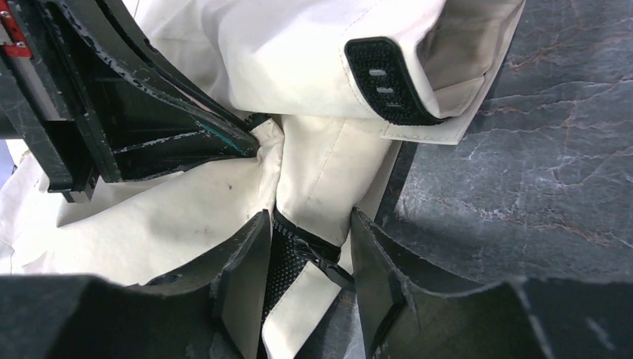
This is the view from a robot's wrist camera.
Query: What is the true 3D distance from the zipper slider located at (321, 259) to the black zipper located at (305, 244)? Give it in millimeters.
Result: I'd say 10 millimeters.
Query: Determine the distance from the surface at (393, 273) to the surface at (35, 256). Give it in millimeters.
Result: They're about 420 millimeters apart.
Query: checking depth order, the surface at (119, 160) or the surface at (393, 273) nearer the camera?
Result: The surface at (393, 273), it seems.
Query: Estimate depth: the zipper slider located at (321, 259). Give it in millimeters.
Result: Roughly 156 millimeters.
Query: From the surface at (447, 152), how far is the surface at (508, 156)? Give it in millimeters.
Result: About 24 millimeters, straight-line.
